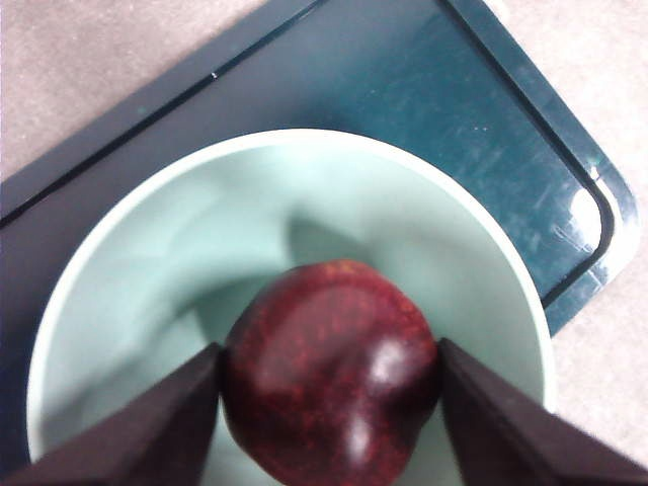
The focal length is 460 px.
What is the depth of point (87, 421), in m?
0.118
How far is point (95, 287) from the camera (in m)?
0.115
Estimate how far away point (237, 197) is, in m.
0.140
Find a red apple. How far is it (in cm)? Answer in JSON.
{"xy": [331, 363], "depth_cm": 9.7}
